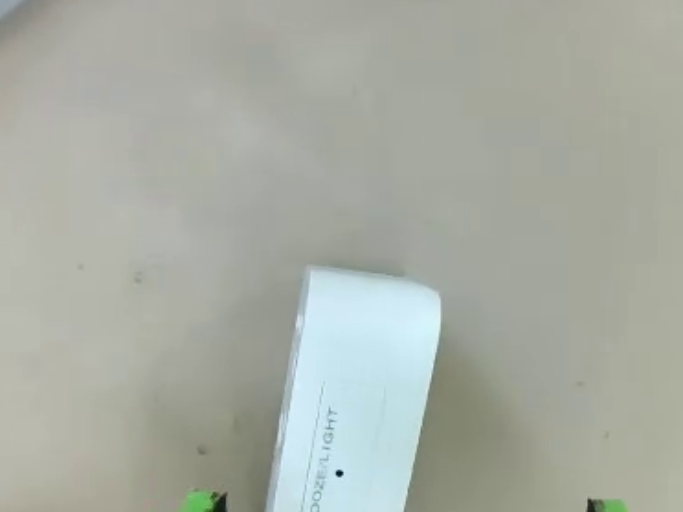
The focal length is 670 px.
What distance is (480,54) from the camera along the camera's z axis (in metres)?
0.294

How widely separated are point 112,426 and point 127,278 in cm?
6.7

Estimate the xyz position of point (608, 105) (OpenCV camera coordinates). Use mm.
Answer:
(130, -76, 304)

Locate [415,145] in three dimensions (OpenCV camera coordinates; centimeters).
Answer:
(3.3, -4.9, 29.1)

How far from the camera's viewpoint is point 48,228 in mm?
271

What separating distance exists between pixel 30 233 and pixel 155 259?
0.190 feet

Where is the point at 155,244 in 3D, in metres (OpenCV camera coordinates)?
(-0.080, -0.005, 0.277)

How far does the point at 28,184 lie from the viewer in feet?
0.882

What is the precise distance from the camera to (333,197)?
0.287 metres

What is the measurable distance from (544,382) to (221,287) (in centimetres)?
15.7

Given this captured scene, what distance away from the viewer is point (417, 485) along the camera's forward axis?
0.975 feet

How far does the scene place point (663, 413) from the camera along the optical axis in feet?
1.036

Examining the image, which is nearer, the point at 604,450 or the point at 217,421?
the point at 217,421

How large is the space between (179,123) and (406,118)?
9.9cm

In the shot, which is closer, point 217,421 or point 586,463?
point 217,421

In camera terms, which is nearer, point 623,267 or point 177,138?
point 177,138

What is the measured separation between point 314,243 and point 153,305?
0.075 metres

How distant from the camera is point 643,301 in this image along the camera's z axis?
311 mm

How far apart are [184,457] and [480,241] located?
6.50 inches

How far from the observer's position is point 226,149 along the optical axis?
0.918ft

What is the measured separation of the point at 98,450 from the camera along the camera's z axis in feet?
0.907
